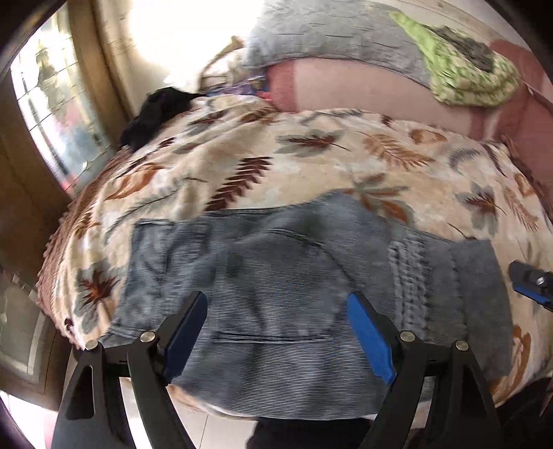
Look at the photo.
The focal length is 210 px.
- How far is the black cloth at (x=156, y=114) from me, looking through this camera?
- The camera is 0.545 m from the black cloth at (x=156, y=114).
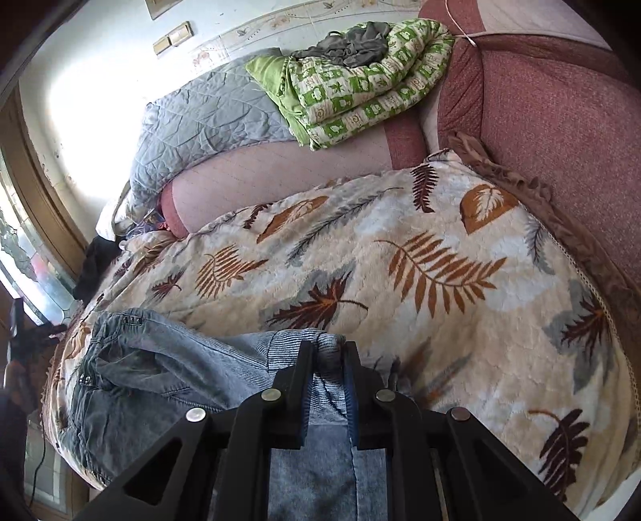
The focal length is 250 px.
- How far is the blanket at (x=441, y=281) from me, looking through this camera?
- The camera is 0.278 m from the blanket at (x=441, y=281).
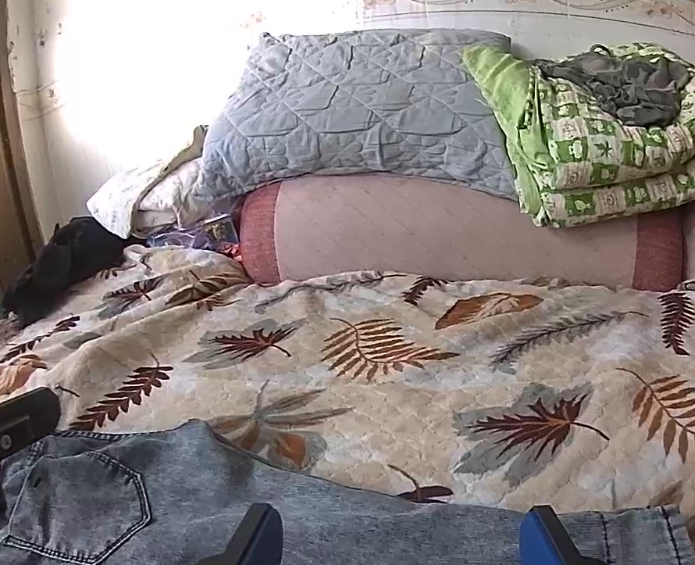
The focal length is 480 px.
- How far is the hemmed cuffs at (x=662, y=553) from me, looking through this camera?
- The camera is 0.228 m from the hemmed cuffs at (x=662, y=553).
